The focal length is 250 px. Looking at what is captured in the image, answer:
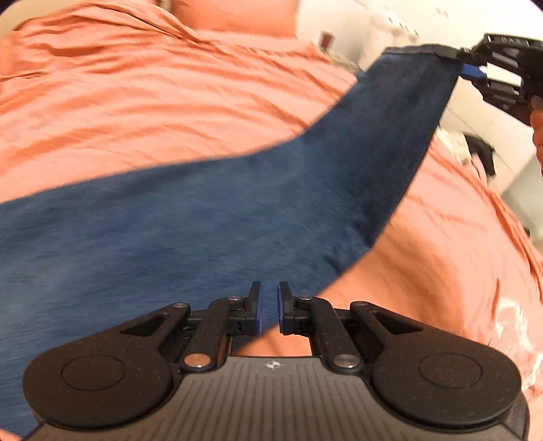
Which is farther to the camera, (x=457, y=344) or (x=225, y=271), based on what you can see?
(x=225, y=271)

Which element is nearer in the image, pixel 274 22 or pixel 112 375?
pixel 112 375

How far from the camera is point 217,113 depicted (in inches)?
16.55

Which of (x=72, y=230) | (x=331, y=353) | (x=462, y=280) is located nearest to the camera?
(x=331, y=353)

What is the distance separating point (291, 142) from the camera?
410 mm

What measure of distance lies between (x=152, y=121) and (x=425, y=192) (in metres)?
0.536

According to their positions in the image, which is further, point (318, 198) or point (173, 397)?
point (318, 198)

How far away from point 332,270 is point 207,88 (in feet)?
1.483

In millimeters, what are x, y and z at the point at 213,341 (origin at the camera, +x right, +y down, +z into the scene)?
(-17, 35, 70)

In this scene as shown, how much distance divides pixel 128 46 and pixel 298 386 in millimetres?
930

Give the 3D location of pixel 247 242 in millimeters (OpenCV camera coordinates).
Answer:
(-25, 16, 279)

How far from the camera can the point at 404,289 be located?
0.272m

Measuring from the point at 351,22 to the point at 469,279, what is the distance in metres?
2.038

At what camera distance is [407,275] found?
11.32 inches

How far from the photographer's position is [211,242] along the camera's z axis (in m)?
0.266

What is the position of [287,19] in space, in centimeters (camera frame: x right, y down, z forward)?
(9.3, -105.9, 95.4)

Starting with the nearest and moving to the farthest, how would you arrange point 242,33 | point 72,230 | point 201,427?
point 201,427
point 72,230
point 242,33

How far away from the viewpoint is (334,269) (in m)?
0.272

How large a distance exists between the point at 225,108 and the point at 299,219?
0.274m

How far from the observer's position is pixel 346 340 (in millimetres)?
71

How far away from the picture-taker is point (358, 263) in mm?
283

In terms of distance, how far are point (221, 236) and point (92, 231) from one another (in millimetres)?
147

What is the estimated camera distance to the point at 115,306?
0.629 ft
